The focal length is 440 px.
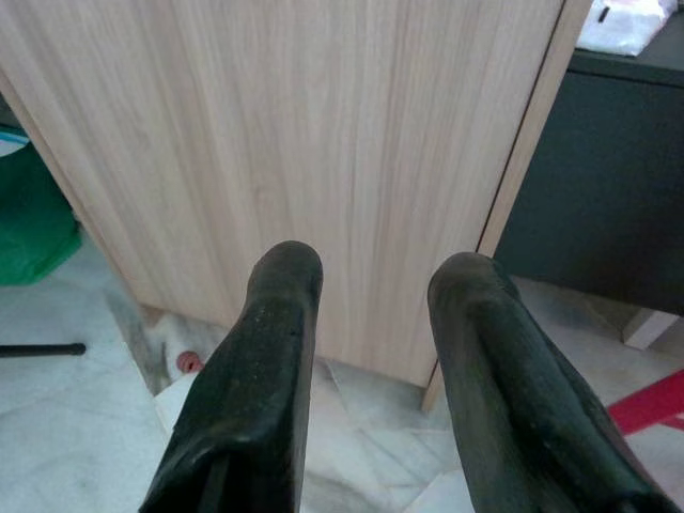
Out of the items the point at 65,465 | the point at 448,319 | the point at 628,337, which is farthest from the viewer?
the point at 628,337

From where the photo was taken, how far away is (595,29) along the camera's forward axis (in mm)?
422

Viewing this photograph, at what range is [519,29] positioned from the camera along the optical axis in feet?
0.93

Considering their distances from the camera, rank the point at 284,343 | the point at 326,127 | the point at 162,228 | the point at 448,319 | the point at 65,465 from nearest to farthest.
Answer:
the point at 284,343, the point at 448,319, the point at 326,127, the point at 162,228, the point at 65,465

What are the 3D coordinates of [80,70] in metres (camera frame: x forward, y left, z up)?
(0.430, 0.262, 0.187)

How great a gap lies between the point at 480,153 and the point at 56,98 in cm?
44.9

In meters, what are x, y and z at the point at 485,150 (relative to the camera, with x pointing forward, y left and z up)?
(0.355, -0.115, 0.088)

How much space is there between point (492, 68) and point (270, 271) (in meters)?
0.28

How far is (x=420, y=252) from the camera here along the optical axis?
1.536ft

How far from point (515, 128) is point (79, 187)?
21.64 inches

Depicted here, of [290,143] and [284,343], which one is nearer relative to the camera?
[284,343]

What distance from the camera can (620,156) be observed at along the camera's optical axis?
495mm

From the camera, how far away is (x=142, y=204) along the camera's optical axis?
1.863ft

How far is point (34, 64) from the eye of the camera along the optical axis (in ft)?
1.46

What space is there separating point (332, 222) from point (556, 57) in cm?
26.1

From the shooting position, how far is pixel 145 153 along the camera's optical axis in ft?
1.61

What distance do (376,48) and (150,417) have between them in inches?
28.18

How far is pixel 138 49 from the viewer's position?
39.0 centimetres

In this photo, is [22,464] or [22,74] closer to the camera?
[22,74]

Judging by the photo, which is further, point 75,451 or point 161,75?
point 75,451

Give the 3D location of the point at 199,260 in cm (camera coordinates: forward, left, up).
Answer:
(62.7, 20.9, -0.3)

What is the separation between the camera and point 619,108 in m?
0.46
